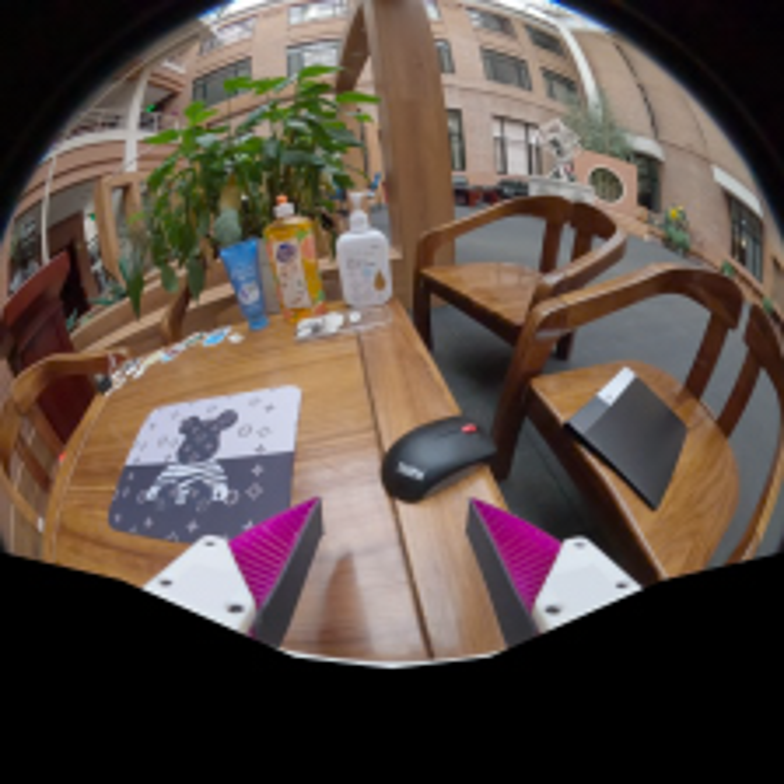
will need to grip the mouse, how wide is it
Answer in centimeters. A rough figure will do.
5 cm
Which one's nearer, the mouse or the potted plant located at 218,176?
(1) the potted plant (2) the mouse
(2) the mouse
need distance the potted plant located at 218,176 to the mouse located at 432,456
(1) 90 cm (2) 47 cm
(1) 90 cm
